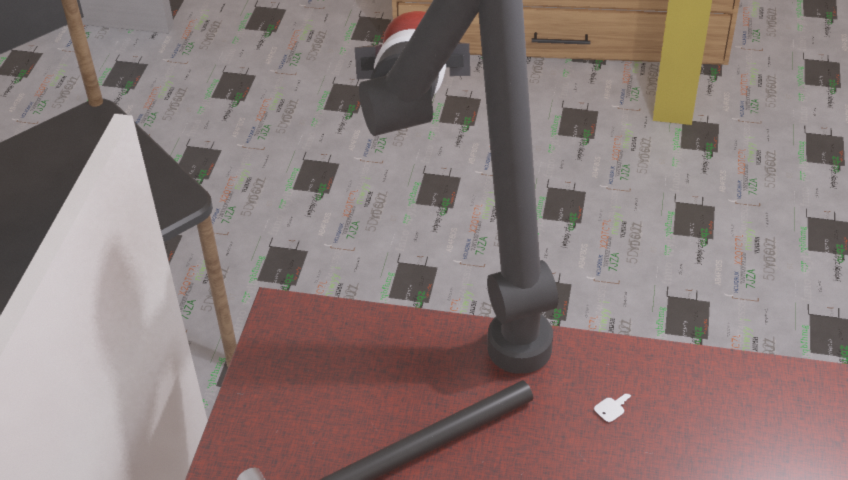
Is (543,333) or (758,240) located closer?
(543,333)

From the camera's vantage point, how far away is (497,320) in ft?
4.644

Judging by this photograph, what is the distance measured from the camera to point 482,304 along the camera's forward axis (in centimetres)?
270.6

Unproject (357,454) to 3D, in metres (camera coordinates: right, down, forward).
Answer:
(-0.070, 0.226, 1.336)

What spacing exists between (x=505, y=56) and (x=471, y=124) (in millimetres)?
1935

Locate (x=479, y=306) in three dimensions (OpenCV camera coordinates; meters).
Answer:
(0.118, 0.142, 2.702)

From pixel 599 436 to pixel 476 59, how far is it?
2.072 meters

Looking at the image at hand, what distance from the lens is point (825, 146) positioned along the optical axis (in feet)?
9.943

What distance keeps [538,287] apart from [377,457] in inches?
9.60

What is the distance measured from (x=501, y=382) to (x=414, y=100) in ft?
1.137

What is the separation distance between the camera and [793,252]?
2.790m

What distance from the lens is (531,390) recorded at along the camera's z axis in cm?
136.1

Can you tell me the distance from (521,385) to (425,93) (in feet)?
1.113

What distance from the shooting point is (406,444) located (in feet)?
4.307

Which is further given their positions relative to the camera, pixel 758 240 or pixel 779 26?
pixel 779 26

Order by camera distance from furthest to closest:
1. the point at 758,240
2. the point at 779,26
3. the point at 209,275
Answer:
the point at 779,26, the point at 758,240, the point at 209,275

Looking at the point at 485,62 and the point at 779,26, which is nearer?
the point at 485,62

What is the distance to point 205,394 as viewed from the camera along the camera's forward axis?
2.556 meters

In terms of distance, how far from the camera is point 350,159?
3.041 meters

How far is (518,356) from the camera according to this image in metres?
1.382

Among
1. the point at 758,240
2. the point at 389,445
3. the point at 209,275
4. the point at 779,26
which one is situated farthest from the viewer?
the point at 779,26

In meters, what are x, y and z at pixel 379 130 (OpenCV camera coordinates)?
(-0.044, -0.108, 1.248)

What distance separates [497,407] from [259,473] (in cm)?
25.9
